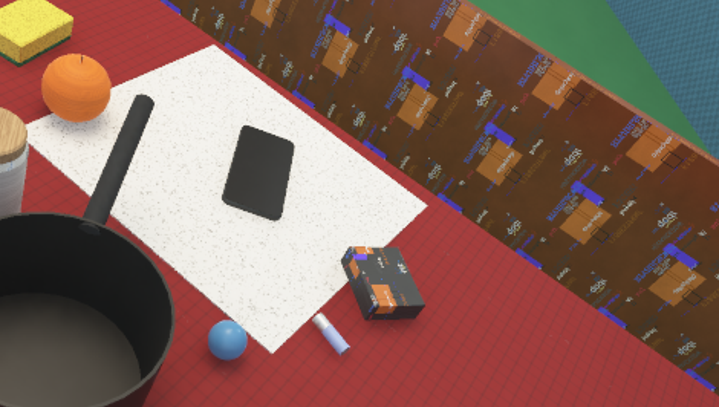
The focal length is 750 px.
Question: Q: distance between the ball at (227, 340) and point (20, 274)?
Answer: 20.7 cm.

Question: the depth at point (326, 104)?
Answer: 140.3 cm.

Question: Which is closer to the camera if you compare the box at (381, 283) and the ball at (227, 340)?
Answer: The ball.

